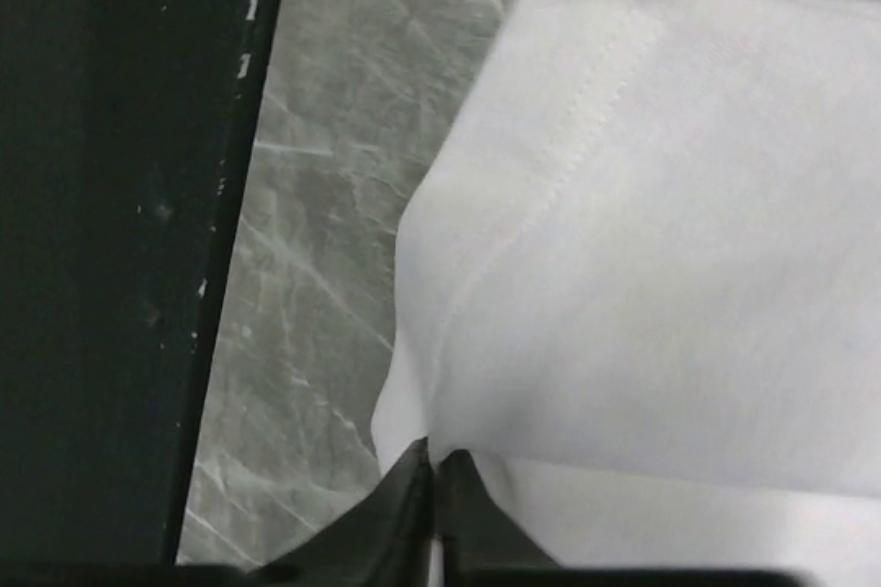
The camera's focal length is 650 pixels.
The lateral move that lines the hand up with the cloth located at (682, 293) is 2.1 in right.
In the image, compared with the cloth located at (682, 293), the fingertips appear lower.
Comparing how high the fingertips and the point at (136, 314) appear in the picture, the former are lower.
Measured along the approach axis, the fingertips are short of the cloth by 0.8 in.
